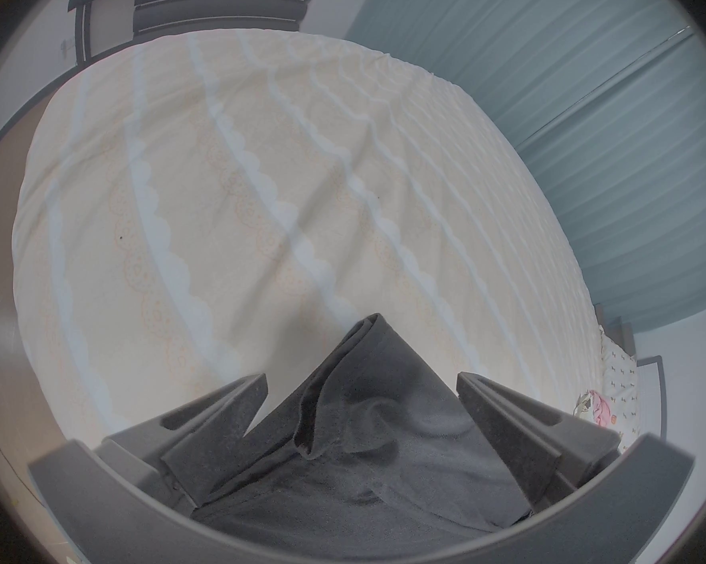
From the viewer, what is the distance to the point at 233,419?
0.208 feet

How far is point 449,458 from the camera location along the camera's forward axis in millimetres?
126

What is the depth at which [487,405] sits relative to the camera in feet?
0.20

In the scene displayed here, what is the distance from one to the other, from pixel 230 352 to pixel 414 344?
0.413ft

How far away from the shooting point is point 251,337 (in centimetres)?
10.7

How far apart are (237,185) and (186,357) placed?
0.371 feet

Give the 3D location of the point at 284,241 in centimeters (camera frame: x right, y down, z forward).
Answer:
(-4.5, -2.6, 13.0)

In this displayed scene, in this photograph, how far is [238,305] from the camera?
0.11 m

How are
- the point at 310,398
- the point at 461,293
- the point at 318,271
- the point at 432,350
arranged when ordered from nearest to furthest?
the point at 310,398, the point at 318,271, the point at 432,350, the point at 461,293

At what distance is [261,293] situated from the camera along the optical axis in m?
0.12

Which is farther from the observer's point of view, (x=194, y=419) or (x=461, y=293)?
(x=461, y=293)

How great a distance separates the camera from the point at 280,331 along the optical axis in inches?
4.54

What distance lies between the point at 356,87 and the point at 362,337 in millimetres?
356

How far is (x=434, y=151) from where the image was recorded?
0.27 meters

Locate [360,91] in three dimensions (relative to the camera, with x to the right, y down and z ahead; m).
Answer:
(0.009, -0.290, 0.243)

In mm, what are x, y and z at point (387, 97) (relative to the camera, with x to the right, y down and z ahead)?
(56, -308, 268)

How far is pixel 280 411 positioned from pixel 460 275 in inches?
7.85

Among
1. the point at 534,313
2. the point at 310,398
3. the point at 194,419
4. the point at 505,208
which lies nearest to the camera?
the point at 194,419

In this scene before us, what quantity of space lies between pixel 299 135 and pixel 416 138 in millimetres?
187

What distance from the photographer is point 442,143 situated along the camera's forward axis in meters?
0.29

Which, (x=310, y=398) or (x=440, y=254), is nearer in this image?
(x=310, y=398)

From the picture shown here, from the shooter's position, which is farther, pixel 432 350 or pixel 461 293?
pixel 461 293

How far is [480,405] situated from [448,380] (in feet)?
0.34
